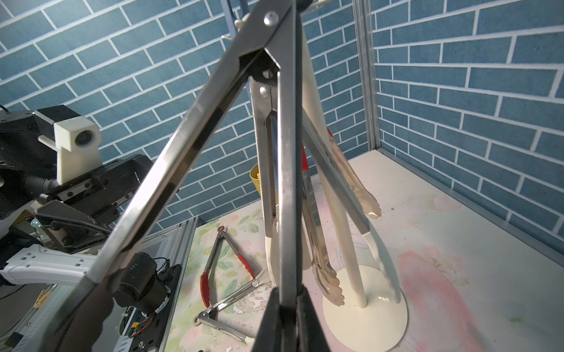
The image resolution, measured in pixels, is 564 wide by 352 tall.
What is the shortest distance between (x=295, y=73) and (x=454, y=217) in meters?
0.516

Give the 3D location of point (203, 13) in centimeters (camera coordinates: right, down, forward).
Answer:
(-20.7, -39.9, 50.1)

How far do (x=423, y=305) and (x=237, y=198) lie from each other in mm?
621

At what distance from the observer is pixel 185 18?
0.497 metres

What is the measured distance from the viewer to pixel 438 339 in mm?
293

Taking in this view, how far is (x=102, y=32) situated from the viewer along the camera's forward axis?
478 millimetres

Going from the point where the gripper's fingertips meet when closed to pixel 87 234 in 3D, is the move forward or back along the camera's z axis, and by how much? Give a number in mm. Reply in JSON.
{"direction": "forward", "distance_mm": 148}

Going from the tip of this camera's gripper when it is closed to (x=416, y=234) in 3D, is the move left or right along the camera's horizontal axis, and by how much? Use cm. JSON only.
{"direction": "right", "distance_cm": 28.5}

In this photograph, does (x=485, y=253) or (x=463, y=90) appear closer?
(x=485, y=253)

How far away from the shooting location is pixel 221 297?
1.530 ft

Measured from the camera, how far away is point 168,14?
1.600 ft

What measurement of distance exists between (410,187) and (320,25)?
0.495 meters

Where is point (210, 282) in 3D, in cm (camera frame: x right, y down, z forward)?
(-19.2, 24.1, 50.9)

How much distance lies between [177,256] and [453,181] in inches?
31.65

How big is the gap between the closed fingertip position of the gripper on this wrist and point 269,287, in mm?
392

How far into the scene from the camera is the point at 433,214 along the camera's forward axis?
17.81 inches

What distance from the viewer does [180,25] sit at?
50.1 cm

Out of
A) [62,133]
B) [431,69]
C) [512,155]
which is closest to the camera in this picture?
[62,133]

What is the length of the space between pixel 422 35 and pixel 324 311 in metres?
0.573

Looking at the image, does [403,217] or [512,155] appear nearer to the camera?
[512,155]

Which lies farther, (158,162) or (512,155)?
(512,155)

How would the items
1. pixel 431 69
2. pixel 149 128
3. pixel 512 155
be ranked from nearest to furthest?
pixel 512 155 → pixel 431 69 → pixel 149 128

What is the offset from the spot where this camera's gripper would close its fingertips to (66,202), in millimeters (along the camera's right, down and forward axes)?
(-263, -28, 143)

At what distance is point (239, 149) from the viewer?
2.250ft

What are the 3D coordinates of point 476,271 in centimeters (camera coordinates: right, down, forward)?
(33.2, 14.4, 34.3)

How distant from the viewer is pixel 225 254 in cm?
56.7

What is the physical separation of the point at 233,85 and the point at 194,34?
0.572 m
